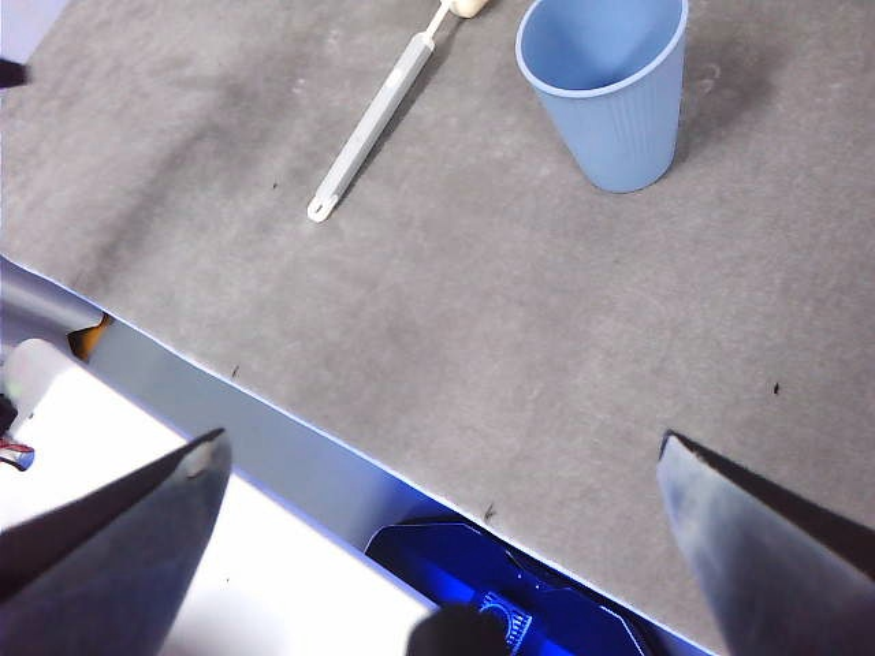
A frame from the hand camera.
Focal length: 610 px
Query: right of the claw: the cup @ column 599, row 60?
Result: yes
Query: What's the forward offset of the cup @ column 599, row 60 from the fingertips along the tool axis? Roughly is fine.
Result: 27 centimeters
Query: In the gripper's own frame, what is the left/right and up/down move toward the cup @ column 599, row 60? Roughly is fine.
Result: right: 9 centimeters / up: 9 centimeters
